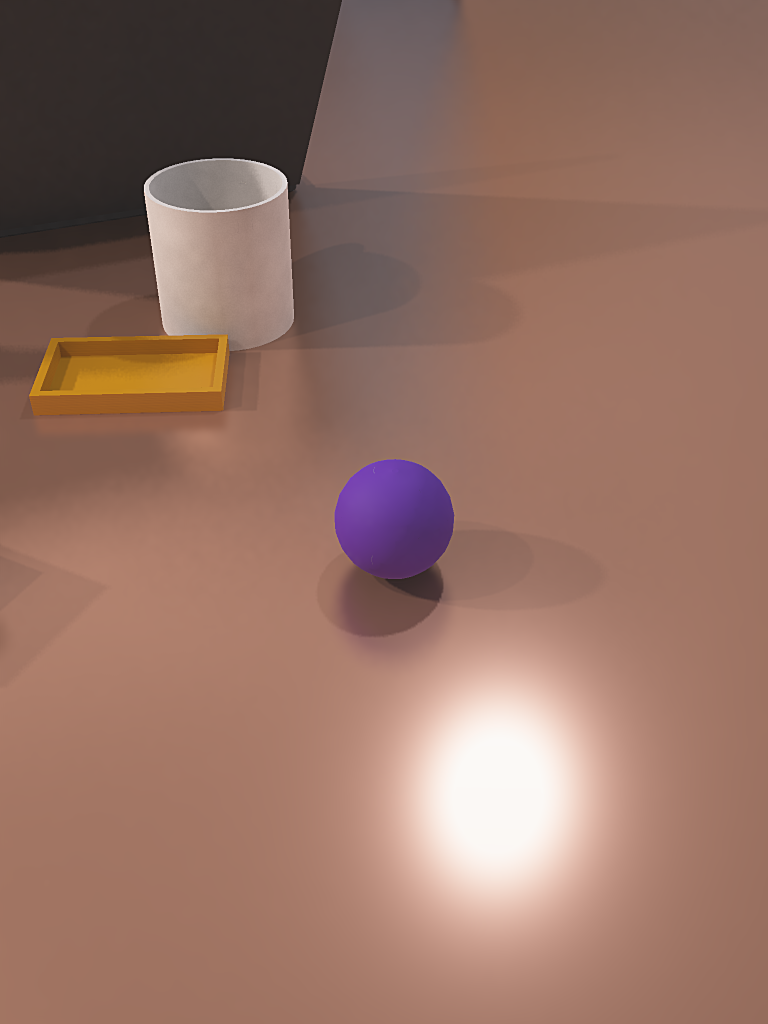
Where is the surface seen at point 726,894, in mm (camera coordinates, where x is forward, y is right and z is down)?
(369, 123, 137)

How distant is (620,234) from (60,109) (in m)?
0.42

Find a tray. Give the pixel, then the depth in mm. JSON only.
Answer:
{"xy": [132, 375], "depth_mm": 634}

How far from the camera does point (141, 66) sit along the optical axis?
2.248 feet

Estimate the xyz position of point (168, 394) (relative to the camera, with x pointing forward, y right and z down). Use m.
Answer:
(0.600, -0.126, -0.069)

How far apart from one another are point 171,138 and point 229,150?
0.170 feet

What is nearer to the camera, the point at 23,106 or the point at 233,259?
the point at 233,259

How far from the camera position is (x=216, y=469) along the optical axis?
0.56 m

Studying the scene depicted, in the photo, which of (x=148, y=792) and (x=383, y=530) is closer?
(x=148, y=792)

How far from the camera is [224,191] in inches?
26.94

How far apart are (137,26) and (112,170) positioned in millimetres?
137

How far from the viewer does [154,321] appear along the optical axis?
694mm

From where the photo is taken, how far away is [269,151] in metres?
0.81

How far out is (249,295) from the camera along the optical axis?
25.37 inches

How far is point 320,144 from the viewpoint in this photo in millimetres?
962

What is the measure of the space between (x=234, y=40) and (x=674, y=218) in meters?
0.38

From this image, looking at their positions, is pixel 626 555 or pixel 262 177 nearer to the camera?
pixel 626 555

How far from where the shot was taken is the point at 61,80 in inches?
26.46
